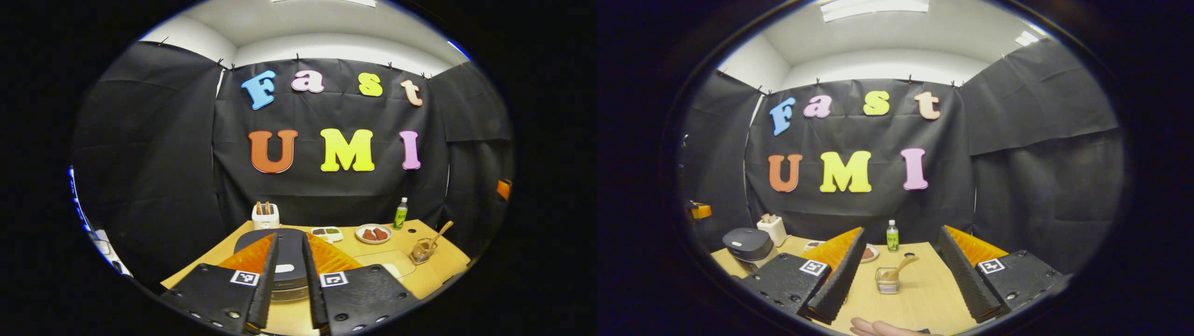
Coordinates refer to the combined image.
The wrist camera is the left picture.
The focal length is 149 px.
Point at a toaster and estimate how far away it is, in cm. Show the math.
Position in the image: (265, 217)
Opposite edges: (251, 216), (279, 214)
Size in the image = √((279 − 251)² + (216 − 214)²) = 28 px
Real size ≈ 11.6 cm
Distance = focal length × real size / size in the image = 149 × 11.6 / 28 = 61.7 cm
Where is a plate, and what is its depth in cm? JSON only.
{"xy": [373, 233], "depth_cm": 61.1}
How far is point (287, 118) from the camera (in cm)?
84.7
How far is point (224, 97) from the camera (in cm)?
81.8
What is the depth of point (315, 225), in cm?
85.1
